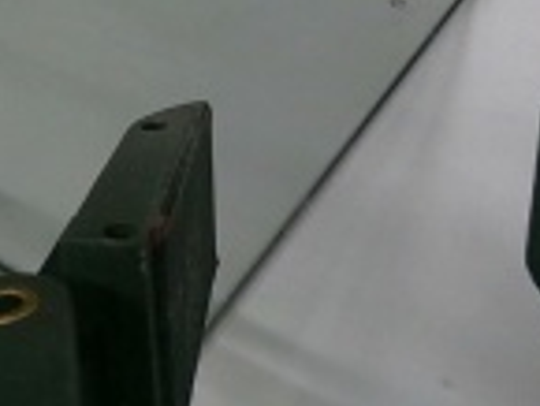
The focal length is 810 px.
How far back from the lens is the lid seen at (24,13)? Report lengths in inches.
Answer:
Maybe 8.7 inches.
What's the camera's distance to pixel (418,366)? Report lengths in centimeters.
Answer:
It's about 15.9 centimeters away.
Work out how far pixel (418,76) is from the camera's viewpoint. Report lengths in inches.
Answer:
I'd say 7.4 inches.
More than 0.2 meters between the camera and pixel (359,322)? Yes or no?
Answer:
no
